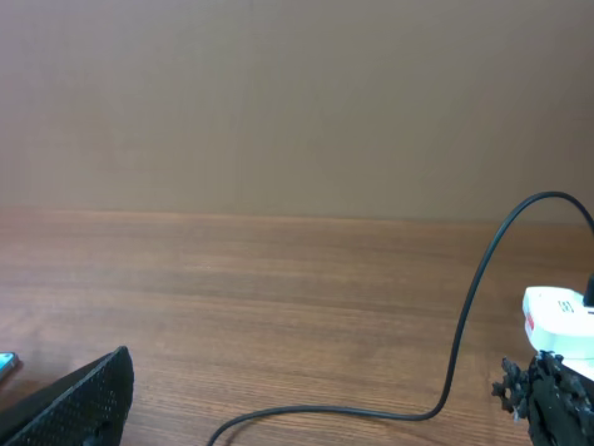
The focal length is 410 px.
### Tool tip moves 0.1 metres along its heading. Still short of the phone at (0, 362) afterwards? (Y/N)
Y

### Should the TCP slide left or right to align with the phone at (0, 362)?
left

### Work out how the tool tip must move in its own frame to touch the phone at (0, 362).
0.296 metres left / 0.192 metres down / 0.202 metres forward

